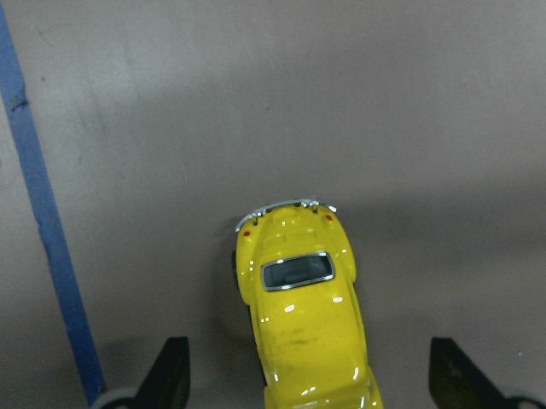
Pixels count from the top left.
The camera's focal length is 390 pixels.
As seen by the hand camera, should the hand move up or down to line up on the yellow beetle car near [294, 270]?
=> up
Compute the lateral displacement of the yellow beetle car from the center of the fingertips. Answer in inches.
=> 0.2 inches to the left
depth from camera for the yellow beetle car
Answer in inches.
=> 5.6 inches
